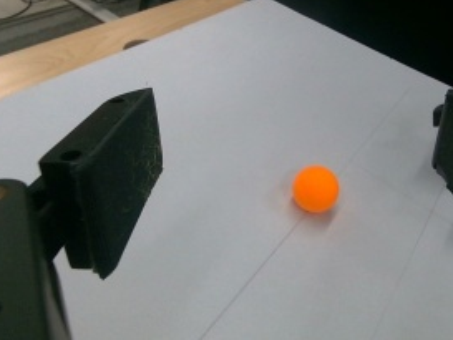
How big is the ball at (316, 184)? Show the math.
Actual size: about 4.2 cm
Edge pixels: (316, 165), (316, 214)
Size in the image = 214 - 165 = 49 px
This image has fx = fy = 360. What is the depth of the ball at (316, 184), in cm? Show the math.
Depth = focal length * actual size / size in the image = 360 * 4.2 / 49 = 30.9 cm
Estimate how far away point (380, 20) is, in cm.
123.7
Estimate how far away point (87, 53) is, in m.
0.463
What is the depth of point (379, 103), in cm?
46.4
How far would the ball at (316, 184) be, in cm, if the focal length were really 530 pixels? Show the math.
Depth = focal length * actual size / size in the image = 530 * 4.2 / 49 = 45.4 cm
